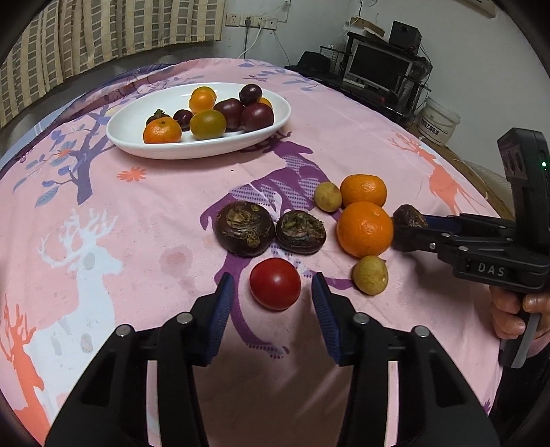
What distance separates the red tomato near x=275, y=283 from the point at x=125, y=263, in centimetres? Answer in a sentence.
The distance of the red tomato near x=275, y=283 from the point at x=125, y=263 is about 10.9 cm.
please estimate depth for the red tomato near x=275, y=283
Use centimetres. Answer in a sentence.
The camera depth at the red tomato near x=275, y=283 is 11.3 cm.
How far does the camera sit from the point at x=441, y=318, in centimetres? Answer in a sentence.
From where the picture was taken, the point at x=441, y=318 is about 12.4 cm away.
